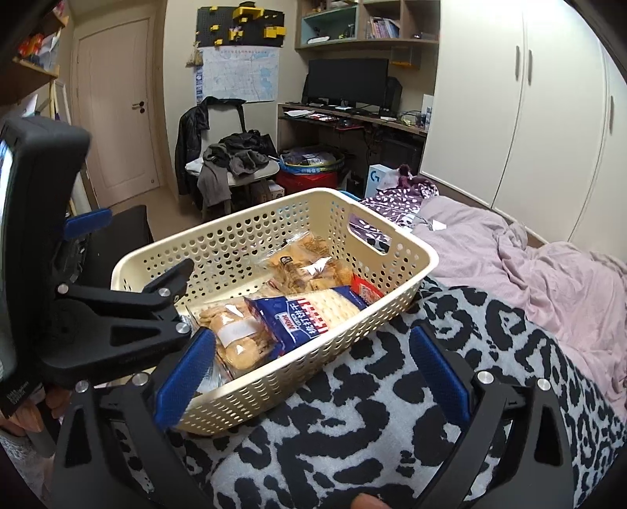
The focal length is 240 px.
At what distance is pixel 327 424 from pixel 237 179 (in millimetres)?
1315

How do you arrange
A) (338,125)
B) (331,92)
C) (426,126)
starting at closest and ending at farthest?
(426,126)
(338,125)
(331,92)

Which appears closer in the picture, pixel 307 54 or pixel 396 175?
pixel 396 175

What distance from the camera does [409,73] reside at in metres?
1.268

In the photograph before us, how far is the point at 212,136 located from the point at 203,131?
8.4cm

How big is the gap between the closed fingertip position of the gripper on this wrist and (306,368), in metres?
0.052

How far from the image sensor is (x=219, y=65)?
1.357 meters

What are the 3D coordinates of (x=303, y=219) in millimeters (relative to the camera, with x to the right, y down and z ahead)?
(-13, -55, 330)

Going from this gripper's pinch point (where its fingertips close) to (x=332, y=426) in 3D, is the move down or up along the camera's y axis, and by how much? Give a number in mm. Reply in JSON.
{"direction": "down", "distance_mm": 81}

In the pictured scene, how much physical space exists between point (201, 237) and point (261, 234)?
7.8 cm

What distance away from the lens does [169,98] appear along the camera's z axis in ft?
4.217

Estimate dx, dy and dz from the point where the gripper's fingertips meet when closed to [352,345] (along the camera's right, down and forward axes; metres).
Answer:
(0.033, 0.037, 0.062)

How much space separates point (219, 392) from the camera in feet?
0.374

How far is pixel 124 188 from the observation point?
2005 millimetres

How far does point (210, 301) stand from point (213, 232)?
9.9 centimetres

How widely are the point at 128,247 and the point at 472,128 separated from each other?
61.27 inches

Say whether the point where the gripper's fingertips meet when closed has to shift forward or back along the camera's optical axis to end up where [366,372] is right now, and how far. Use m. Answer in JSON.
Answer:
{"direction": "forward", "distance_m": 0.044}

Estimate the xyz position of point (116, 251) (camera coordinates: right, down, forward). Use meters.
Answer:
(-0.716, -0.026, 0.667)

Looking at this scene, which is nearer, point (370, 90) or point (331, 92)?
point (370, 90)

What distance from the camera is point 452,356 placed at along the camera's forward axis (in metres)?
0.077

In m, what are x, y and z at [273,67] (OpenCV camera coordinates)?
(-0.353, -1.714, 1.633)

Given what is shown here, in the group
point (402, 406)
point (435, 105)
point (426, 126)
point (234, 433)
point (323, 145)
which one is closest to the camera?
point (402, 406)

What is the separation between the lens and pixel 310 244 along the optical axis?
0.947 feet

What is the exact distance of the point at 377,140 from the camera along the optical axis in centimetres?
138.5

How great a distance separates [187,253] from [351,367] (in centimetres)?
21.3

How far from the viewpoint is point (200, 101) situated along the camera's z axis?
146.0cm
